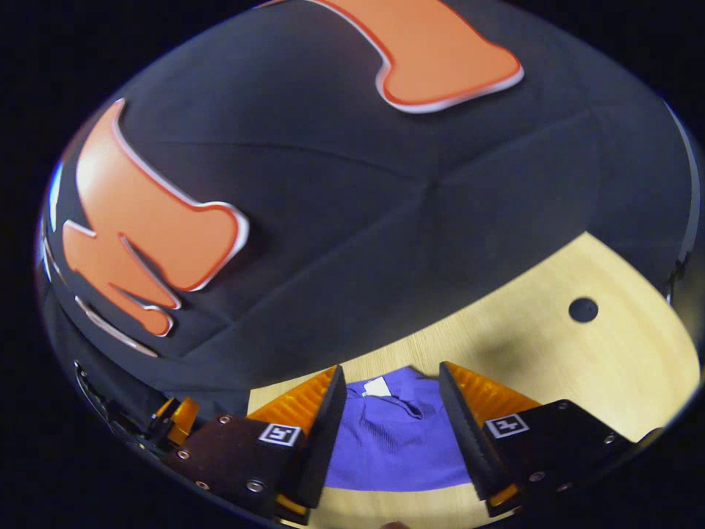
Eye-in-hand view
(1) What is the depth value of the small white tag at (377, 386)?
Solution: 397 mm.
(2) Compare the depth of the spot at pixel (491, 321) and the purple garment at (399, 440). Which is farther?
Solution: The spot at pixel (491, 321).
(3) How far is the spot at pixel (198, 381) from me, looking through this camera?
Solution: 510 mm.
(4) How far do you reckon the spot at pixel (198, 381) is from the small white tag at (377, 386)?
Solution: 546 mm.
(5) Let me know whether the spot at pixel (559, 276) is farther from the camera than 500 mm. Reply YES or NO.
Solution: NO.
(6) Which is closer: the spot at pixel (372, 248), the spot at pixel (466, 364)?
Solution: The spot at pixel (372, 248).
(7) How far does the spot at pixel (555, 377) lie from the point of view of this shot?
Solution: 207 mm.
